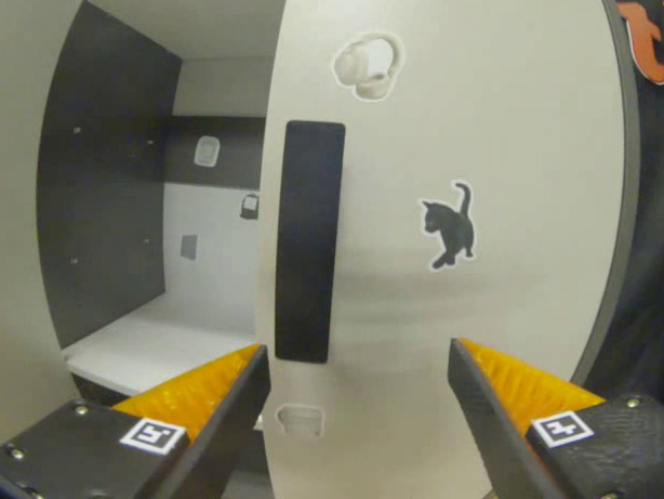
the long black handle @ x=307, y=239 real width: 3 cm
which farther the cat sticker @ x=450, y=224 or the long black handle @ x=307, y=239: The cat sticker
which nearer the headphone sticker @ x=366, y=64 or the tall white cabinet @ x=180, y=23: The headphone sticker
